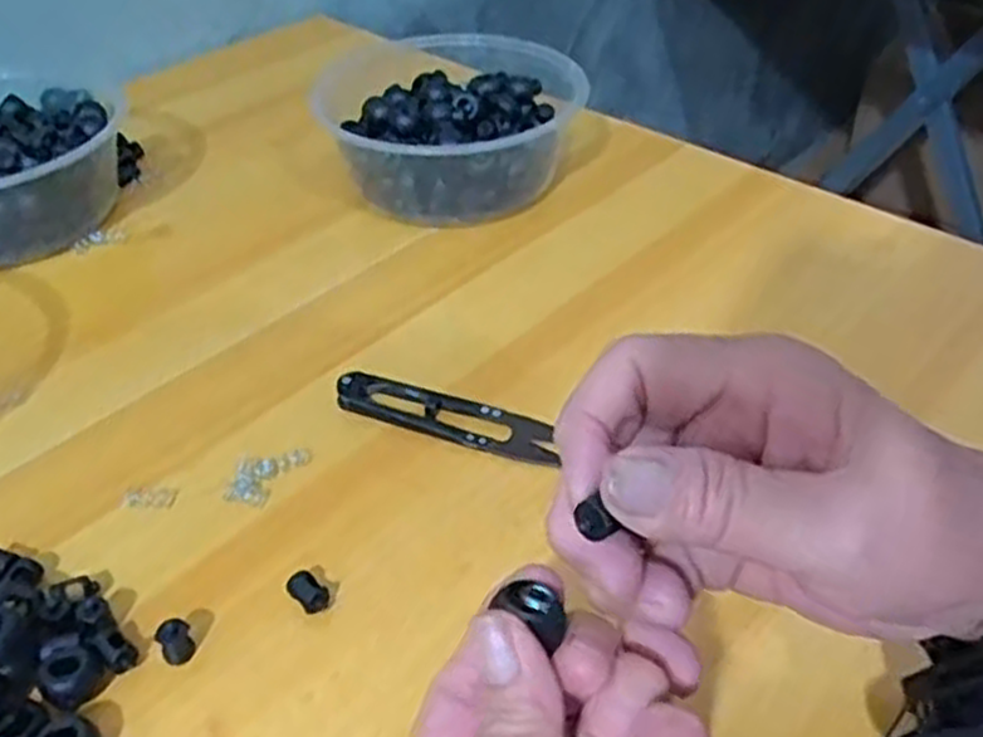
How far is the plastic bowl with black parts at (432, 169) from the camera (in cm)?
50.3
